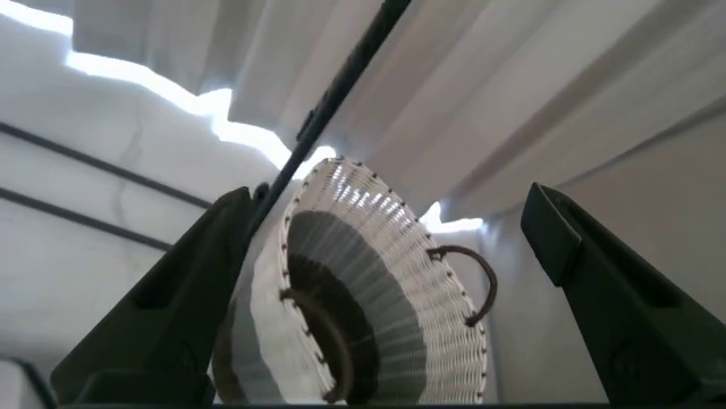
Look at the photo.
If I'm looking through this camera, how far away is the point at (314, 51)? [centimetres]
102.3 cm.
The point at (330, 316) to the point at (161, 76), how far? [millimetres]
I'd say 813 mm.
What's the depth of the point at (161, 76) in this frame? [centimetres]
That's 101.3 cm.
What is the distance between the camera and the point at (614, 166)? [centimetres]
Approximately 111.2 cm.
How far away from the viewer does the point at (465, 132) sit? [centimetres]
It's about 115.2 cm away.
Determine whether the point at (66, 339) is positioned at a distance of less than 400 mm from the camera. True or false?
false
